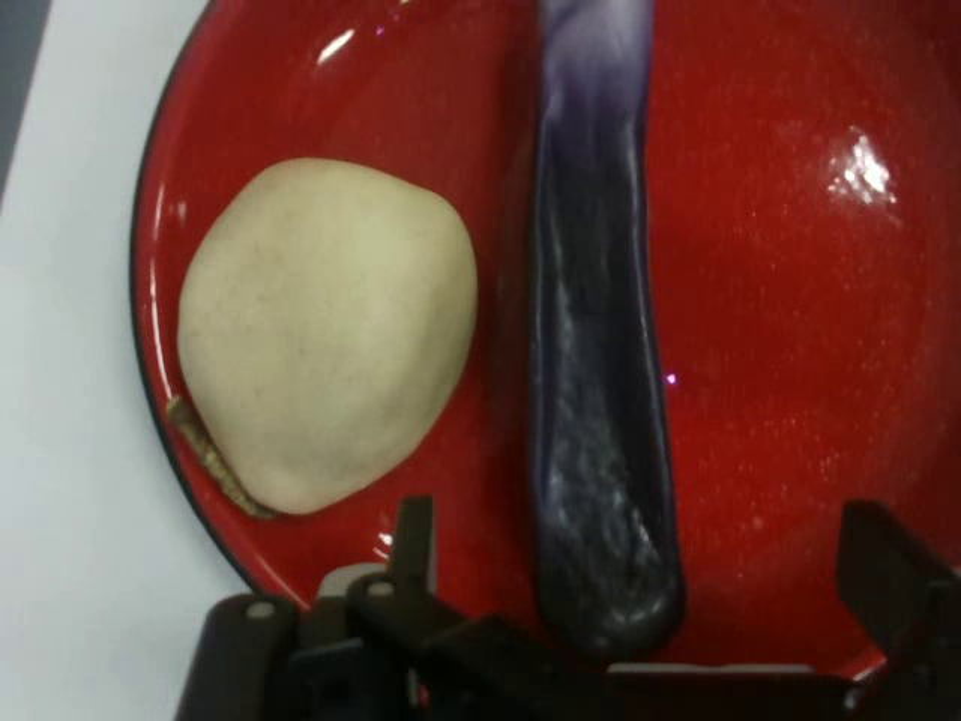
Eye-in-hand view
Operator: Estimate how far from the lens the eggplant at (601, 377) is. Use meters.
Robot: 0.218 meters
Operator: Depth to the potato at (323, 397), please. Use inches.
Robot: 8.2 inches
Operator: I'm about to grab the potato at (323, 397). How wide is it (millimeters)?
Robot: 72 millimeters
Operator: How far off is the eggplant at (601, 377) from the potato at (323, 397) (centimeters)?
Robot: 6.6 centimeters
